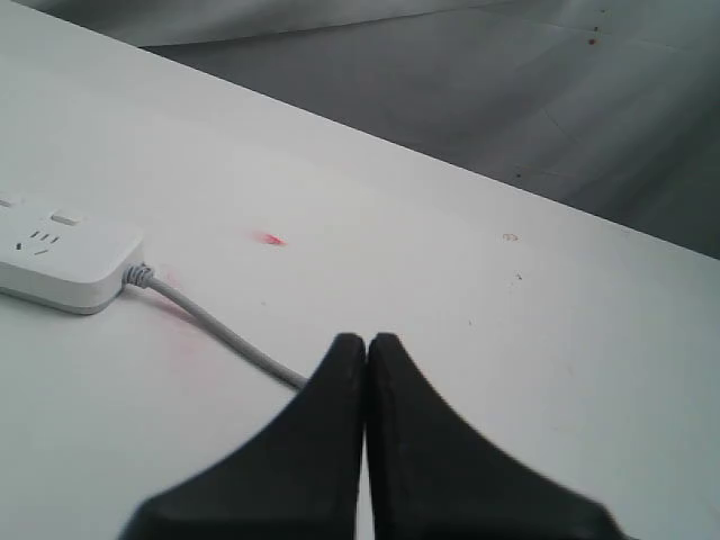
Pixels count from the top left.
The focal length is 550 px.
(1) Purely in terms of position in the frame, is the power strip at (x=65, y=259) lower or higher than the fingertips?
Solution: Higher
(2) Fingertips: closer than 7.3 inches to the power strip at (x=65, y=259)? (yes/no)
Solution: No
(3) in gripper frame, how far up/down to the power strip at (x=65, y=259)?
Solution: 2.1 inches down
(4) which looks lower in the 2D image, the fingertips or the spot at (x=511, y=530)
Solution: The spot at (x=511, y=530)
